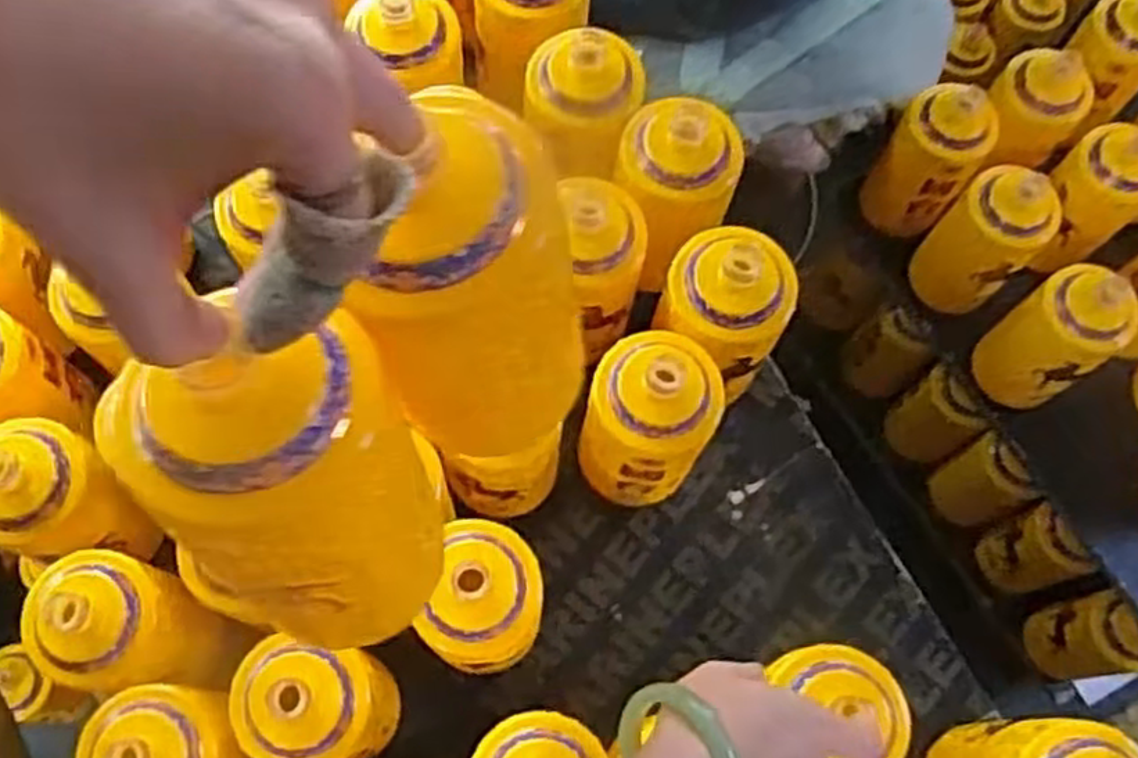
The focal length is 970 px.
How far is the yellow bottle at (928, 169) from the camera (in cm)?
99.4
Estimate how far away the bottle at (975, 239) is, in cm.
98.4
